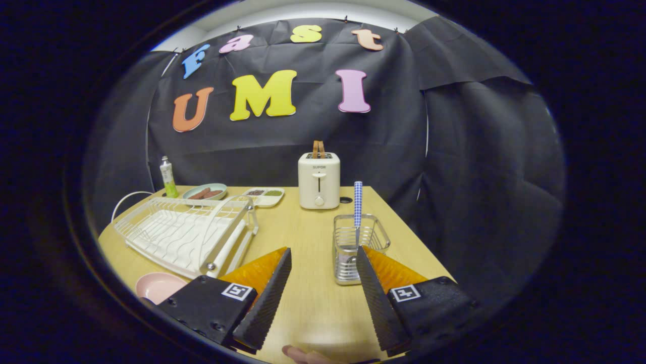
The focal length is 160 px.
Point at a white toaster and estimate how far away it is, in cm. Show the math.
Position in the image: (319, 170)
Edge pixels: (298, 180), (339, 180)
Size in the image = 339 − 298 = 41 px
Actual size ≈ 11.6 cm
Depth = focal length × actual size ÷ size in the image = 160 × 11.6 ÷ 41 = 45.3 cm
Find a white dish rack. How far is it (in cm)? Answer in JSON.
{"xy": [198, 240], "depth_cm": 25.9}
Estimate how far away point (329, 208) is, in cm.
48.2
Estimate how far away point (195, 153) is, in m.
0.662
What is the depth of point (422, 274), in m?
0.219
